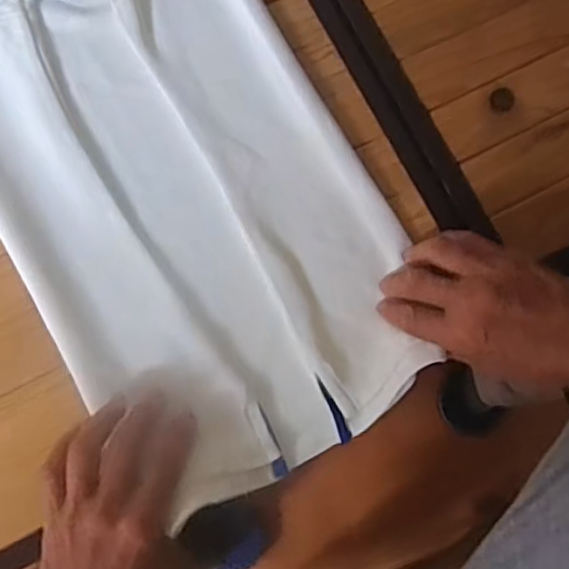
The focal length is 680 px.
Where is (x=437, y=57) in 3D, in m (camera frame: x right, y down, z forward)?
(0.126, -0.186, 0.544)

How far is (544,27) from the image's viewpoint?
0.541 metres

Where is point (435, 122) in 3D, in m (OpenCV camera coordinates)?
(0.122, -0.130, 0.536)

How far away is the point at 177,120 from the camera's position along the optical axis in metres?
0.544

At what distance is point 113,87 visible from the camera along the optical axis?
1.818 ft

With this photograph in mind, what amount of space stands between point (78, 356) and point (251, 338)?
0.127 meters

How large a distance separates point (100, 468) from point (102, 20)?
1.163 feet

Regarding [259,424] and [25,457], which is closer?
[259,424]

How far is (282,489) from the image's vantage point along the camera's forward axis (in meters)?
0.831

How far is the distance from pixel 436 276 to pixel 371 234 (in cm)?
8.2

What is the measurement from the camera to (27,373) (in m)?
0.549

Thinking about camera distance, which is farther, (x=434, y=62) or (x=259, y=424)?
(x=434, y=62)

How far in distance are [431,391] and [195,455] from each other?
1.427 feet

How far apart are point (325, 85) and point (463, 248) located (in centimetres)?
19.0

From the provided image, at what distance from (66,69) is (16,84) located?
0.134 feet

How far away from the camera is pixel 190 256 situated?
1.727 feet

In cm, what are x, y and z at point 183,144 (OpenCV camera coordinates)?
(-7.8, -11.1, 54.0)

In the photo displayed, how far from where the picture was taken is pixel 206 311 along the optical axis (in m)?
0.518

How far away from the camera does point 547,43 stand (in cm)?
54.0

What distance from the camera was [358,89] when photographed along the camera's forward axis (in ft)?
1.791
